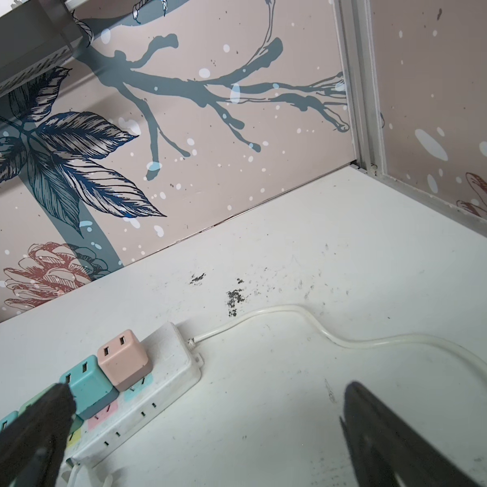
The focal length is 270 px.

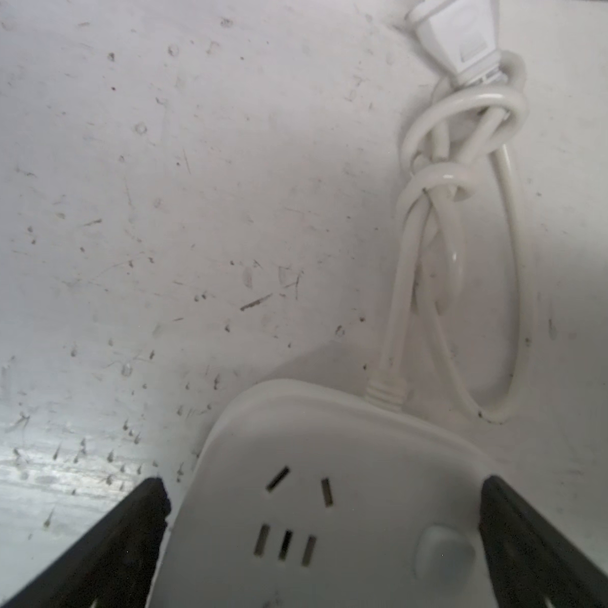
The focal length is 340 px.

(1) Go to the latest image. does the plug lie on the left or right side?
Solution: Right
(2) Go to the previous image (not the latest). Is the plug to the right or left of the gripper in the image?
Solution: Left
